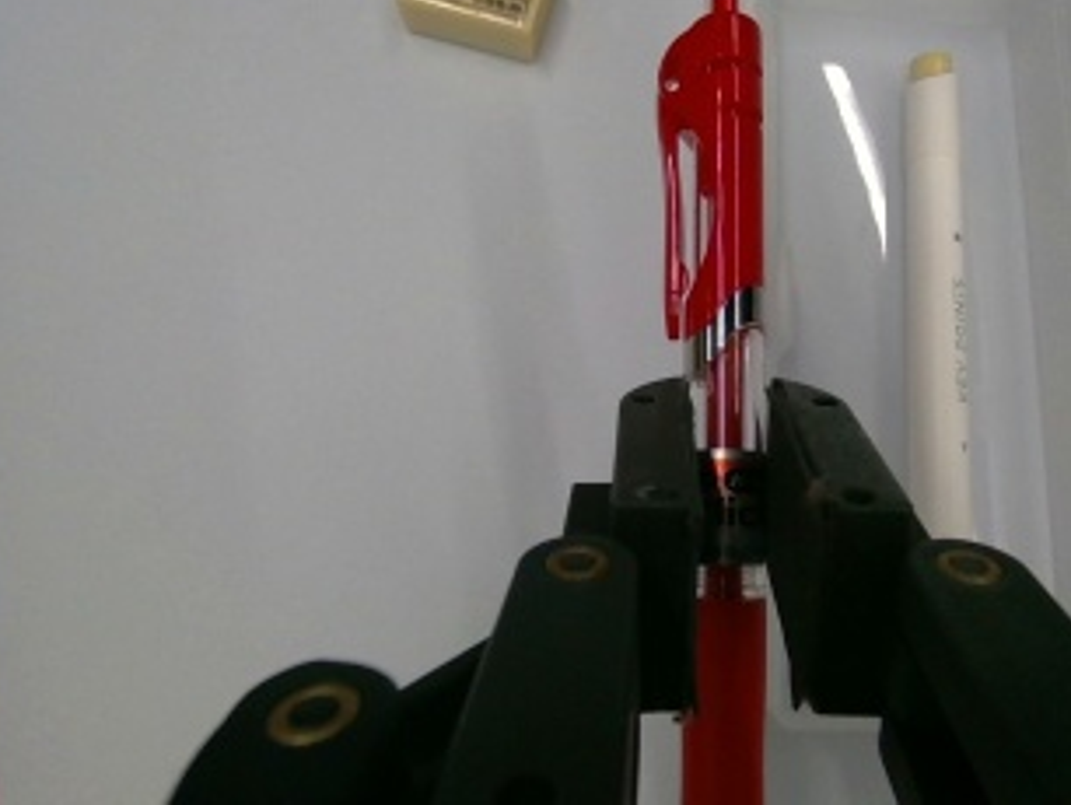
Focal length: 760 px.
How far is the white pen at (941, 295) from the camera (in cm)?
16.3
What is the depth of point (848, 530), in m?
0.068
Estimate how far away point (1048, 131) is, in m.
0.191
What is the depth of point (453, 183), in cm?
17.6
